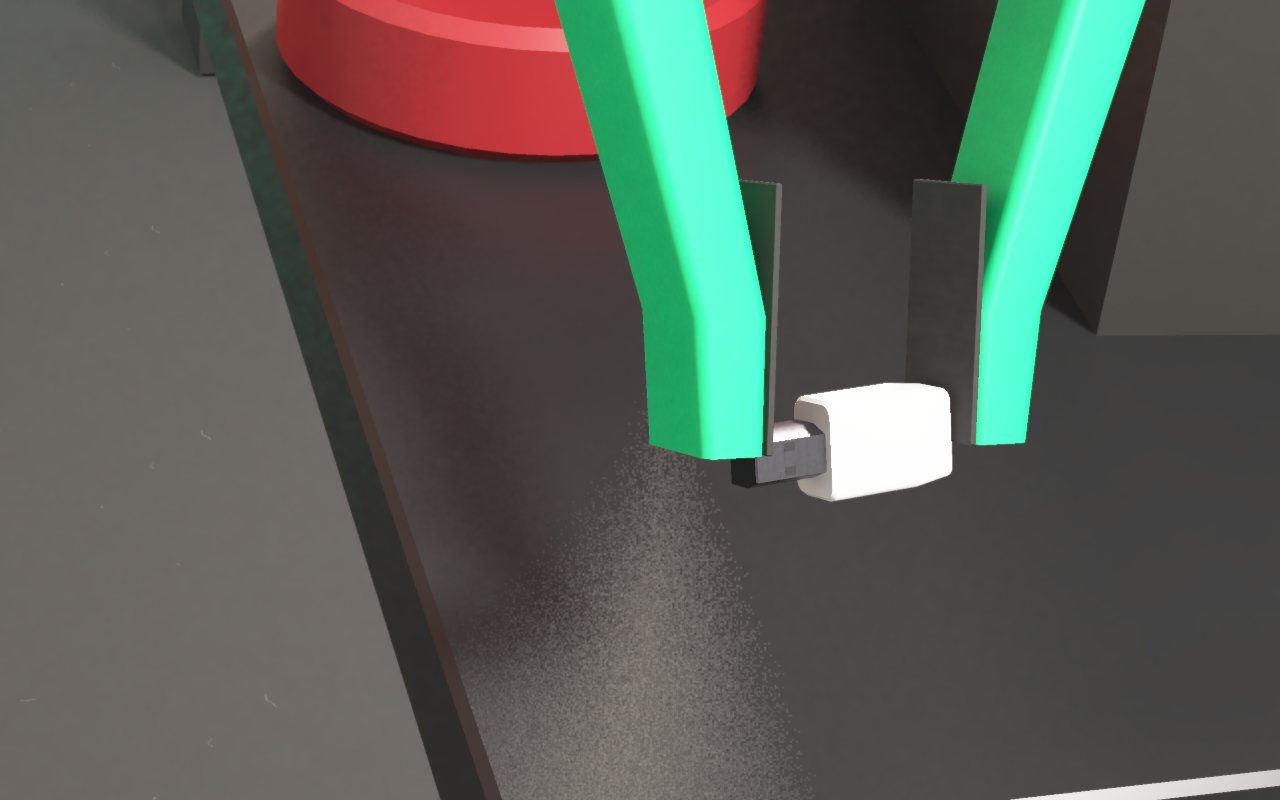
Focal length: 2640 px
Q1. Is the distance from the camera to pixel x=680, y=111 greater than the distance to pixel x=511, y=671?
A1. No.

Q2. The plug at x=857, y=443 is how far from pixel x=457, y=479?
A2. 150 millimetres.

Q3. ok so pixel x=259, y=102 and the plug at x=857, y=443, which one is further away from the camera in this shot
A3. Pixel x=259, y=102.

